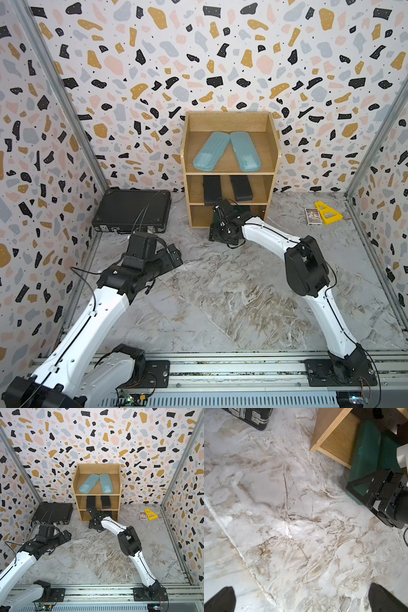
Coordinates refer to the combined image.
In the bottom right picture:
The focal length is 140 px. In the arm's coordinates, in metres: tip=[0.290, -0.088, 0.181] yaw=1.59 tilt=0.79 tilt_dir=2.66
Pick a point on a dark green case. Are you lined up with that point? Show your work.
Dark green case: pixel (367, 448)
Going straight down, the gripper lands at: (259, 563)
Offset right in the image ≈ 0.227 m
Offset up in the image ≈ 0.238 m
Image right, in the arm's axes = (cos(yaw), sin(yaw)) = (cos(1.59), sin(1.59)) = (-0.019, 1.000)
Image up, in the arm's axes = (-sin(yaw), cos(yaw)) = (-1.000, -0.019)
Move = offset right * image right + offset up * image up = 0.227 * (-0.019, 1.000) + 0.238 * (-1.000, -0.019) = (-0.242, 0.222) m
Target = tip + move = (0.290, -0.088) + (-0.242, 0.222) = (0.048, 0.134) m
Distance to move = sqrt((-0.242)^2 + 0.222^2) = 0.328 m
Lined up (within 0.02 m)? 0.328 >= 0.02, so no
